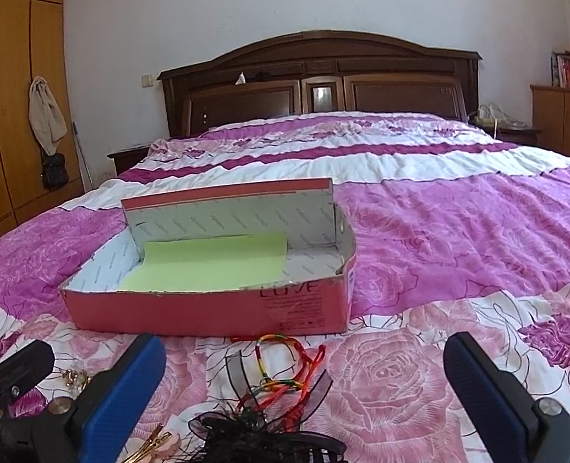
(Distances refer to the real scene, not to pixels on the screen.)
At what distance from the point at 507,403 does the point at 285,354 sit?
0.627 feet

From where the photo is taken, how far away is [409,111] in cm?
180.1

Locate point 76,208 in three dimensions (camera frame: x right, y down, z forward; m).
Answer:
(-0.495, -0.058, 0.691)

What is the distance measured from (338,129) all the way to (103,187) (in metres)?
0.93

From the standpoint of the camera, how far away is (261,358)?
22.8 cm

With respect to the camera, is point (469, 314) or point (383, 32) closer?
point (469, 314)

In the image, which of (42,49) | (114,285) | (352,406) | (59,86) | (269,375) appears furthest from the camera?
(59,86)

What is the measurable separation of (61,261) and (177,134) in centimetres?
185.9

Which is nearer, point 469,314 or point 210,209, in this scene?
point 469,314

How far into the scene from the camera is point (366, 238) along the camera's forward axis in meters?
0.40

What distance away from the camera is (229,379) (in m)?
0.22

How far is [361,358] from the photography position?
22.5cm

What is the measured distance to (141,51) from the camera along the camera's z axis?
1928 mm

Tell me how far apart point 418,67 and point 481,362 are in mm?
2143

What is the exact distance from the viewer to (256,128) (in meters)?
1.58

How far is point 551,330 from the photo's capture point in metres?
0.21

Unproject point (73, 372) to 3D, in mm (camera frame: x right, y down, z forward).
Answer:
(-182, 118, 229)

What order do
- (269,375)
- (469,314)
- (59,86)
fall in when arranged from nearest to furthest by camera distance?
(269,375) < (469,314) < (59,86)

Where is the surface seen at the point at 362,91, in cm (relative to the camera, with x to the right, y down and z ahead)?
(44.5, -82.8, 182.5)

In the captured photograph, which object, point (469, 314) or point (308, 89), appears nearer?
point (469, 314)

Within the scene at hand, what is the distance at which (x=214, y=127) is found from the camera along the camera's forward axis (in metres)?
1.96

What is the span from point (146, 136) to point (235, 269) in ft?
7.01

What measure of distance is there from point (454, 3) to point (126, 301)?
7.797ft
